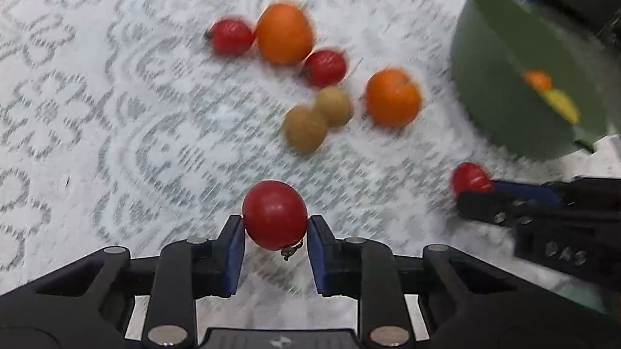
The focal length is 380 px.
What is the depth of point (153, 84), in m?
0.24
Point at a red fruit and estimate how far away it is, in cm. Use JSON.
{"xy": [324, 67], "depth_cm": 26.9}
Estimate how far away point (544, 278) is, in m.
0.23
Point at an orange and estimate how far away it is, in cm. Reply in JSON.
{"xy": [392, 93], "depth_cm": 25.9}
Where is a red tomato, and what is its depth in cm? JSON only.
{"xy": [273, 212], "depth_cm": 14.6}
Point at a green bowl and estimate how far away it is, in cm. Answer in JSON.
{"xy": [524, 38], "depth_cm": 37.4}
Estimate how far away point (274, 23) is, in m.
0.26
